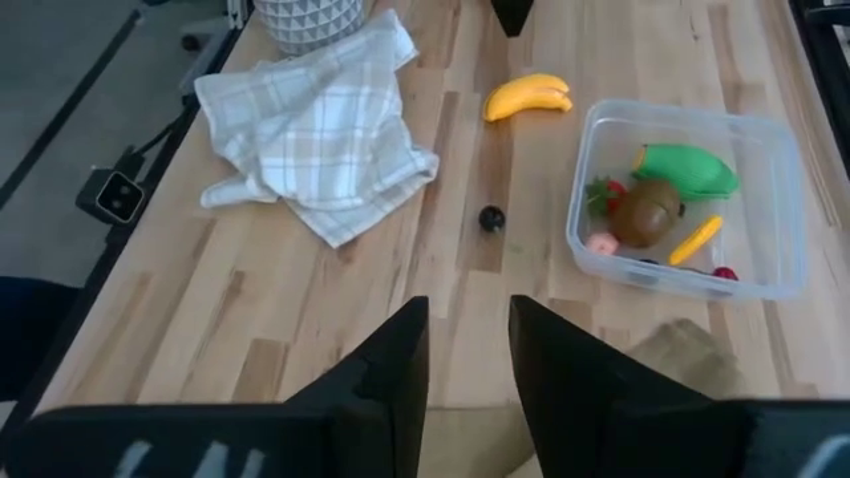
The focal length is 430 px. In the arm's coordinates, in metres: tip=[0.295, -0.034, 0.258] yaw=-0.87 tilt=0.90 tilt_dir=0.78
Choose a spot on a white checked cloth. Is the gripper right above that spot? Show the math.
White checked cloth: pixel (308, 130)
Spot straight below the gripper: (480, 434)
Error right in the image: about -0.159 m
Error up in the image: about 0.275 m
Image right, in the arm's axes = (cos(yaw), sin(yaw)) = (cos(-0.87), sin(-0.87)) = (0.645, -0.764)
Image up, in the arm's axes = (-sin(yaw), cos(yaw)) = (0.764, 0.645)
Move = error right * image right + error up * image up = -0.159 * (0.645, -0.764) + 0.275 * (0.764, 0.645) = (0.108, 0.299) m
Target = tip + move = (0.295, -0.034) + (0.108, 0.299) = (0.403, 0.265) m
Distance to move = sqrt(0.108^2 + 0.299^2) = 0.318 m
Lined up (within 0.02 m)? 0.318 >= 0.02, so no
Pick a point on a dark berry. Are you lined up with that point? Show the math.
Dark berry: pixel (492, 217)
Spot straight below the gripper: (480, 434)
Error right in the image: about 0.020 m
Error up in the image: about 0.190 m
Image right, in the arm's axes = (cos(yaw), sin(yaw)) = (cos(-0.87), sin(-0.87)) = (0.645, -0.764)
Image up, in the arm's axes = (-sin(yaw), cos(yaw)) = (0.764, 0.645)
Move = error right * image right + error up * image up = 0.020 * (0.645, -0.764) + 0.190 * (0.764, 0.645) = (0.158, 0.107) m
Target = tip + move = (0.295, -0.034) + (0.158, 0.107) = (0.453, 0.073) m
Distance to move = sqrt(0.158^2 + 0.107^2) = 0.191 m
Lined up (within 0.02 m)? 0.191 >= 0.02, so no
